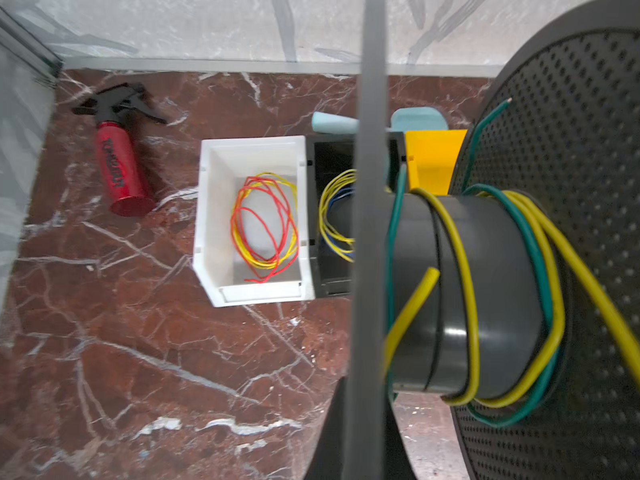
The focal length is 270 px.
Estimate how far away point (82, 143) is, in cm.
39.5
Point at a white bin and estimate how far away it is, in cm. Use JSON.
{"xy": [232, 159], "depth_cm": 33.4}
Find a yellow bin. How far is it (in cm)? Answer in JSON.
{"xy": [433, 147], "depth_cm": 35.5}
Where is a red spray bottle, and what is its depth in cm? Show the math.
Pixel: (120, 99)
Edges: (108, 87), (154, 206)
Size in pixels = √((154 − 108)² + (206 − 87)²) = 128 px
Real size ≈ 18.3 cm
Distance = focal length × real size / size in pixels = 270 × 18.3 / 128 = 38.6 cm
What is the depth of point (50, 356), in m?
0.336
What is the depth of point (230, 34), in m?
0.416
